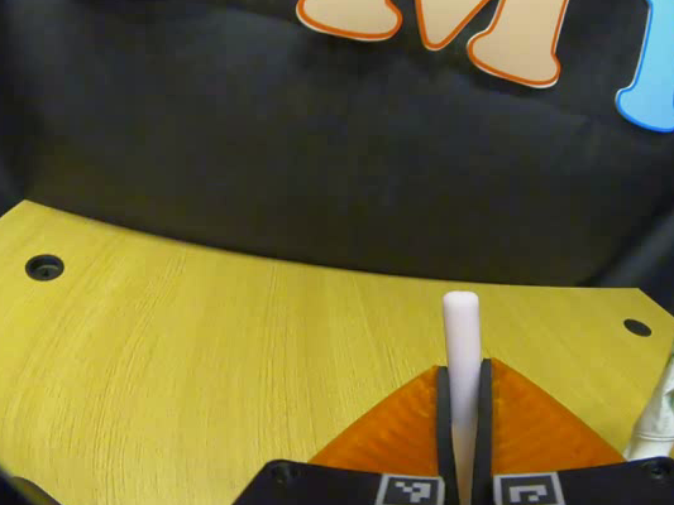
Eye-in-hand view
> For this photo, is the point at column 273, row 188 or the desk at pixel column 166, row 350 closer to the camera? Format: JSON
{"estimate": "desk at pixel column 166, row 350"}
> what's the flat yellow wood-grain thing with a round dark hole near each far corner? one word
Desk
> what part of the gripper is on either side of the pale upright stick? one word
Fingers
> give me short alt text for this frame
A gripper with orange fingers holds a pale stick upright over a yellow wood-grain desk.
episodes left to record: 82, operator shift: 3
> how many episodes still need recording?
82 episodes
